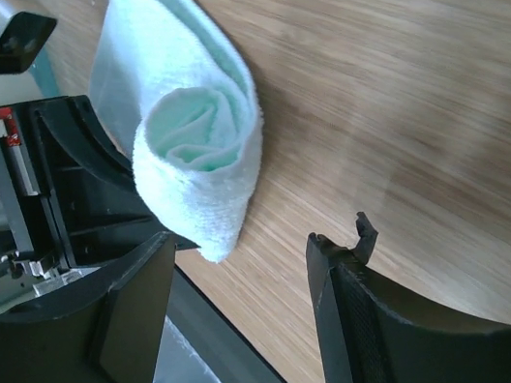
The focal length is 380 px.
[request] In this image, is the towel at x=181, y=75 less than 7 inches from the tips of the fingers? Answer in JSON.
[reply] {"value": true}
